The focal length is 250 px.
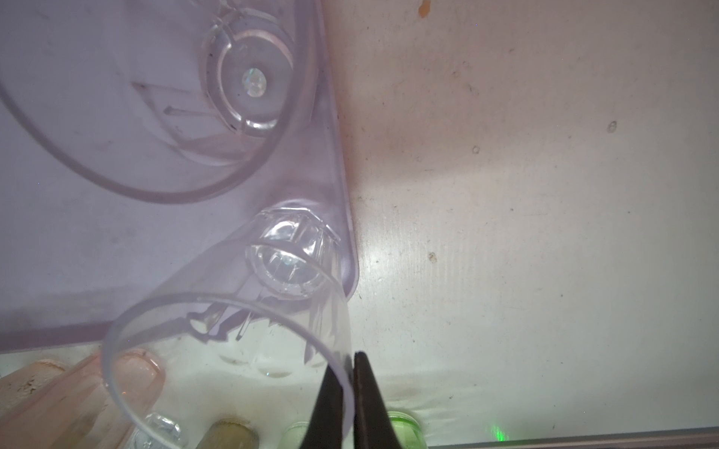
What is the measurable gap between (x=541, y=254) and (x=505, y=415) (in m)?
0.147

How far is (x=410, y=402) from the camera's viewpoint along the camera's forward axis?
0.224 m

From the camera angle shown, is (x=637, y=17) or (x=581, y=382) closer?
(x=637, y=17)

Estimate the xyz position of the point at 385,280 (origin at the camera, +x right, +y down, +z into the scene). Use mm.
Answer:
(18, 38, 184)

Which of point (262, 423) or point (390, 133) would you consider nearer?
point (390, 133)

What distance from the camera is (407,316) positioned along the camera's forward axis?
19.5 centimetres

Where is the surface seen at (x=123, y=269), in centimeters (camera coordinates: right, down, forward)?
(-17.2, 3.0, 17.3)

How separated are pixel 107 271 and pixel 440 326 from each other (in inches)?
9.89

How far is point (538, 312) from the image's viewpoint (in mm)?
196

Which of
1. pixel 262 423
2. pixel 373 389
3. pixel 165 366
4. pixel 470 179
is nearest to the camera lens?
pixel 373 389

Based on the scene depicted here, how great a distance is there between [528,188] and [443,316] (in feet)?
0.332

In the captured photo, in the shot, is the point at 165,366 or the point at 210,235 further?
the point at 165,366

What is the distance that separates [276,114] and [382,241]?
0.100 m

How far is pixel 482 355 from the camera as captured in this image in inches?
8.18

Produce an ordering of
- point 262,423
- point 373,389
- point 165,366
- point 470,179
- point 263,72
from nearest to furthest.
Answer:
point 373,389
point 263,72
point 470,179
point 165,366
point 262,423

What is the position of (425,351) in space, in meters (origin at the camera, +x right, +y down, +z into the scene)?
(0.052, 0.095, 0.206)

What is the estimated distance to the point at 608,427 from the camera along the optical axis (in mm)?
236

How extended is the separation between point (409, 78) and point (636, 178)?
15.3 centimetres

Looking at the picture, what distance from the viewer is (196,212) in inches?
6.37

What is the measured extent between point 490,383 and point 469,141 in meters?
0.187

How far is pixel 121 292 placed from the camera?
0.179m

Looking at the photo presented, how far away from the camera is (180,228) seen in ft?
0.541

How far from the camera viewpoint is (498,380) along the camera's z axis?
0.217m
